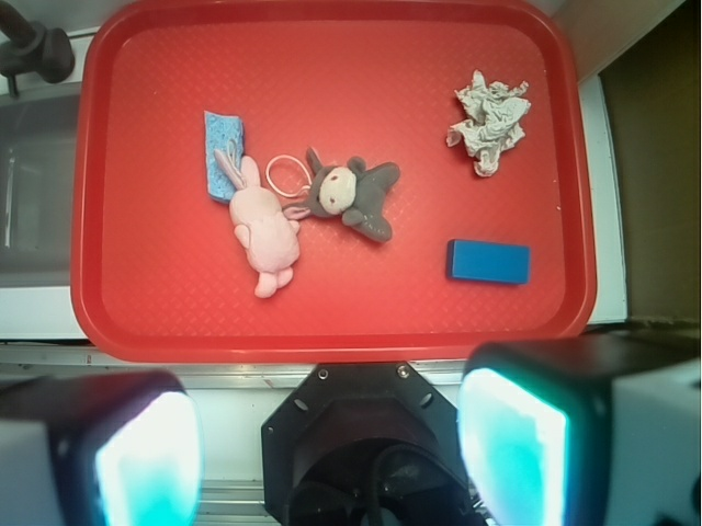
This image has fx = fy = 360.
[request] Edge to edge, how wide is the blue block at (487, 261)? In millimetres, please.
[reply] 31 mm
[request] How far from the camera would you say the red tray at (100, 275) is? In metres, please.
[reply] 0.283 m
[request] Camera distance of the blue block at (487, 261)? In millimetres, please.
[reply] 279 mm
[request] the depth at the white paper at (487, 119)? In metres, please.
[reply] 0.269 m
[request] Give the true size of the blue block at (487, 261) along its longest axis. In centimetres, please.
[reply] 6.6 cm
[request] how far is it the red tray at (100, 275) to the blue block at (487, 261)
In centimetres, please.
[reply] 30.7 cm
